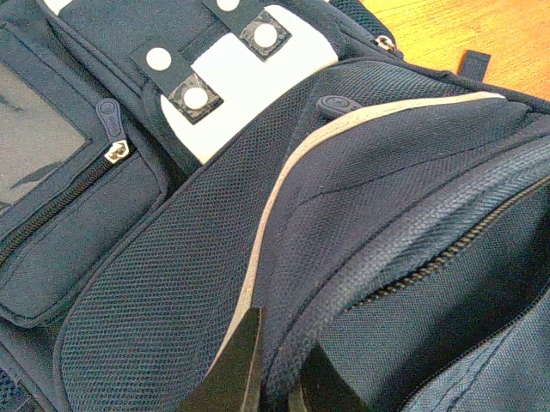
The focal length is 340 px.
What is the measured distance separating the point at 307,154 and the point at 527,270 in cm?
16.4

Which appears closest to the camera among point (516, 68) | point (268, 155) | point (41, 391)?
point (268, 155)

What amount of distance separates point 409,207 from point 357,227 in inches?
0.53

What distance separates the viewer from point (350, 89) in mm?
162

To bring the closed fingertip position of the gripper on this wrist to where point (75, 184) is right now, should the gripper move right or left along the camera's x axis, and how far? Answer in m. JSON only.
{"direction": "left", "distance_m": 0.147}

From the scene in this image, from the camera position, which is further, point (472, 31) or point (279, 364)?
point (472, 31)

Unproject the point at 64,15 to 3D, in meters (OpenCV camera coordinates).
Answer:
(-0.161, -0.150, 0.259)

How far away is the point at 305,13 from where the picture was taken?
241 millimetres

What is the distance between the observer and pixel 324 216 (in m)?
0.10

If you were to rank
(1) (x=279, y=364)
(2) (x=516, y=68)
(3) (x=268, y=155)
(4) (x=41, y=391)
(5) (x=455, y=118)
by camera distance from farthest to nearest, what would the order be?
1. (2) (x=516, y=68)
2. (4) (x=41, y=391)
3. (3) (x=268, y=155)
4. (5) (x=455, y=118)
5. (1) (x=279, y=364)

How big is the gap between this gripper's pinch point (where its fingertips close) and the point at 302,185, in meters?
0.05

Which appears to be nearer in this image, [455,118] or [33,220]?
[455,118]

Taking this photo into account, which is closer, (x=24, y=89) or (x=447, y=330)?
(x=447, y=330)

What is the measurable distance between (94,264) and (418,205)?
0.784 feet

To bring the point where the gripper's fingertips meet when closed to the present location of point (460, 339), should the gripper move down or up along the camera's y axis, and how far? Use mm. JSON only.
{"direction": "down", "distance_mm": 42}

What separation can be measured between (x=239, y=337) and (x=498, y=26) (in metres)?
0.46

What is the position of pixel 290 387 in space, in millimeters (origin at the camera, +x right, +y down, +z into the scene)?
(4, 36, 66)

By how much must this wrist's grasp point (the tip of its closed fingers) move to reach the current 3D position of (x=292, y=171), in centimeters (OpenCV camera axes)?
(0.7, -4.8, 3.0)

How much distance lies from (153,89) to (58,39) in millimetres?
90

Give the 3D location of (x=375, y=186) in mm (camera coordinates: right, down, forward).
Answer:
(31, -6, 99)

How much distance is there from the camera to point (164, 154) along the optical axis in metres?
0.28

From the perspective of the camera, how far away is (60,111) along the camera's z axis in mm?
254

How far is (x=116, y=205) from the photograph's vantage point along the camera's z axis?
10.01 inches

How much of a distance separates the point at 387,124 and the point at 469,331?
14.7cm

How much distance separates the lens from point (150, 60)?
0.844ft

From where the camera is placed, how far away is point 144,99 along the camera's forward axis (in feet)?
0.85

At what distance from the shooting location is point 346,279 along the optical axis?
0.242 feet
